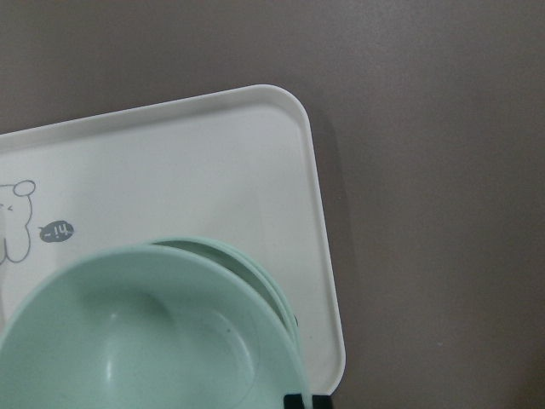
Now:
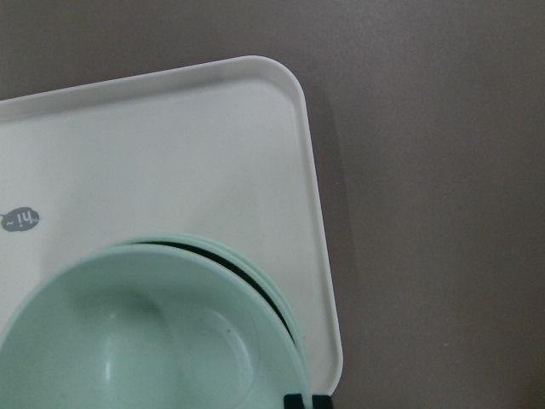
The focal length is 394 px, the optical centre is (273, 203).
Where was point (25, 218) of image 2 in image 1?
[61, 230]
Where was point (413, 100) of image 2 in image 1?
[408, 121]
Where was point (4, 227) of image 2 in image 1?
[42, 239]
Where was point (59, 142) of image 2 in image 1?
[90, 163]
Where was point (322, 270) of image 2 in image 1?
[326, 276]
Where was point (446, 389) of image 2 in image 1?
[441, 386]
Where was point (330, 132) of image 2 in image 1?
[333, 151]
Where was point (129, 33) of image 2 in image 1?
[153, 65]
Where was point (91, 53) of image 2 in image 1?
[119, 83]
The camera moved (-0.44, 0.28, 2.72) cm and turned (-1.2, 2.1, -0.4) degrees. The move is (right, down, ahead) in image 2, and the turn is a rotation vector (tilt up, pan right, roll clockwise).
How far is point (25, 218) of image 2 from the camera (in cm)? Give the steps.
Match in image 1: (61, 230)
Lens distortion: small
Without the rotation = (61, 230) rotated by (1.2, -2.1, 0.4) degrees = (42, 221)
Parallax in x = 42 − 25 = 17 px
Pixels from centre = 42 − 273 = -231 px
Depth = (focal length × move right − pixels from centre × move ahead) ÷ parallax = (394 × (-0.44) − (-231) × 2.72) ÷ 17 = (-173.36 − (-628.32)) ÷ 17 = 454.96 ÷ 17 = 26.8 cm
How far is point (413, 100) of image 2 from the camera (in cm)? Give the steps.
Match in image 1: (408, 121)
Lens distortion: small
Without the rotation = (408, 121) rotated by (1.2, -2.1, 0.4) degrees = (393, 114)
Parallax in x = 393 − 413 = -20 px
Pixels from centre = 393 − 273 = 120 px
Depth = (focal length × move right − pixels from centre × move ahead) ÷ parallax = (394 × (-0.44) − 120 × 2.72) ÷ (-20) = (-173.36 − 326.4) ÷ (-20) = -499.76 ÷ (-20) = 25.0 cm
